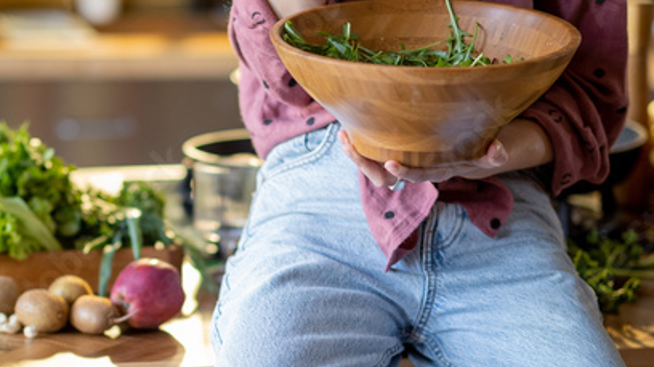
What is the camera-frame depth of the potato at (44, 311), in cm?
162.4
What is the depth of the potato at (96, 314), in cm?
161.6
